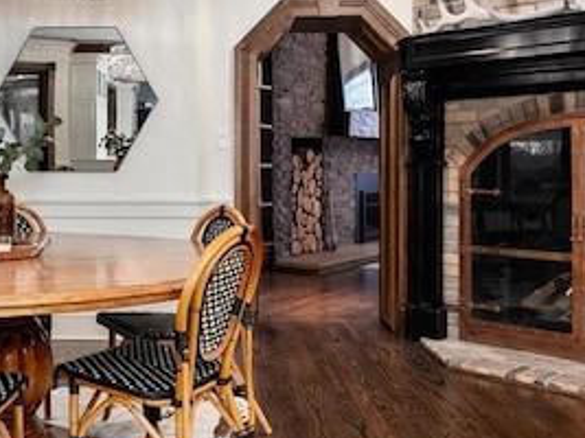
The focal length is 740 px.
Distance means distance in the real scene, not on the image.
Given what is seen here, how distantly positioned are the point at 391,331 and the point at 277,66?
3.64 metres

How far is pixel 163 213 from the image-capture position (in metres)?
4.52

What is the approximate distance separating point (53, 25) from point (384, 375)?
2805mm

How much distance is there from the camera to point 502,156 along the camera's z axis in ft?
14.1

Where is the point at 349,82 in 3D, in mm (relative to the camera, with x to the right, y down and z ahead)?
(609, -1518, 8170)

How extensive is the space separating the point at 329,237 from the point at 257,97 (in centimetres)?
354

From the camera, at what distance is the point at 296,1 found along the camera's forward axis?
14.9 ft

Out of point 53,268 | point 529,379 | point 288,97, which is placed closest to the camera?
point 53,268

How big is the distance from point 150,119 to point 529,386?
100 inches

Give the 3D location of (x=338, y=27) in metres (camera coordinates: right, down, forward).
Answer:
(0.29, -1.24, 4.73)

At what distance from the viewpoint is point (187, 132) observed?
14.8 feet

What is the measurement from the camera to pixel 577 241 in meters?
4.05

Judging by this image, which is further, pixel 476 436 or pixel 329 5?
pixel 329 5

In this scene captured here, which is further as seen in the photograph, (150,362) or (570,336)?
(570,336)

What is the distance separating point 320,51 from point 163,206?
13.8 ft

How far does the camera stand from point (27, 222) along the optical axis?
3.45 m

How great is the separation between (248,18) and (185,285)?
291cm

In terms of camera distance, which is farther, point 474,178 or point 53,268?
point 474,178

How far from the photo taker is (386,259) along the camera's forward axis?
4.83 metres

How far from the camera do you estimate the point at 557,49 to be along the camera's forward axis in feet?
12.5

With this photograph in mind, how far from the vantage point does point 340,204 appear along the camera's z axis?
830cm

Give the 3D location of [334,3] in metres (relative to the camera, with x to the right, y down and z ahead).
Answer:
(0.25, -1.33, 4.51)

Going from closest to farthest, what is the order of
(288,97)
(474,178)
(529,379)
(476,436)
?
(476,436), (529,379), (474,178), (288,97)
